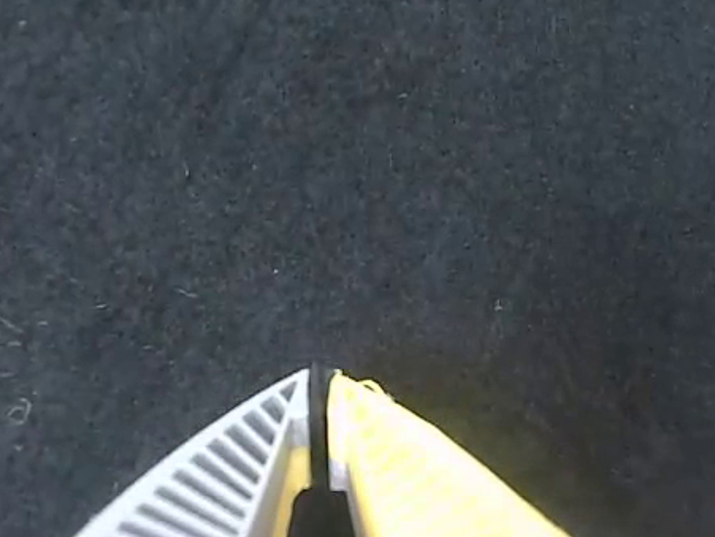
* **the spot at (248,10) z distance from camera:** 6.8 in
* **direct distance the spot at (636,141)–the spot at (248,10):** 4.0 in
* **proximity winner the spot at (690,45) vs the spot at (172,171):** the spot at (172,171)
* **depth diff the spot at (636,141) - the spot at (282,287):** 1.0 in
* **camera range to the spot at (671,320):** 7.0 in
